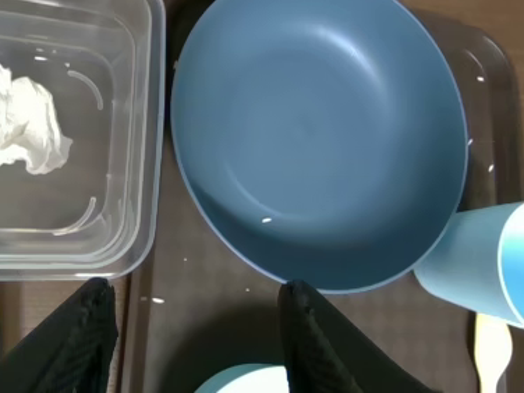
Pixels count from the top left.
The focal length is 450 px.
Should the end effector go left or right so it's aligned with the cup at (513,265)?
Right.

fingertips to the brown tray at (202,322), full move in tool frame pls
That's 0.5 cm right, 15.2 cm down and 13.3 cm forward.

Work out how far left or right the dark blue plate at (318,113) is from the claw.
Looks like 8.8 cm right.

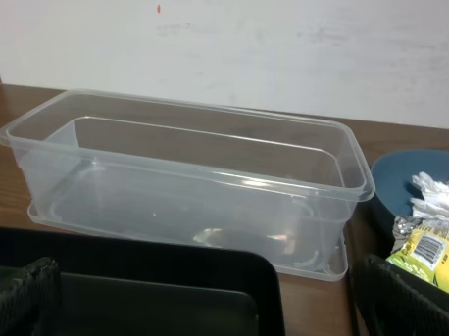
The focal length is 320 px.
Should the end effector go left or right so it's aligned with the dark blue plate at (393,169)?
Right.

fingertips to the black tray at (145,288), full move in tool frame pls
That's 5.0 cm left, 14.5 cm down and 12.4 cm forward.

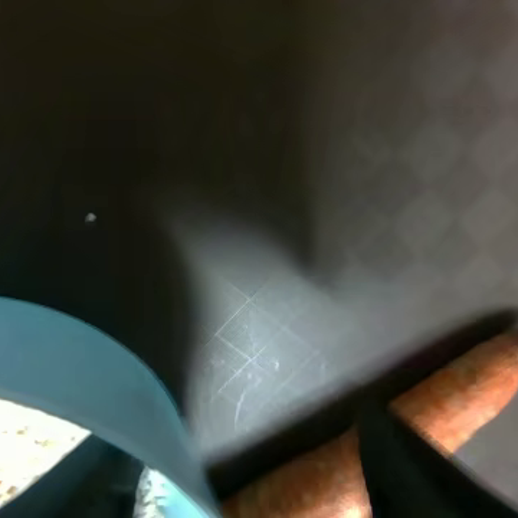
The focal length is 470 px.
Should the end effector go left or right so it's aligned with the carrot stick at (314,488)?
Right.

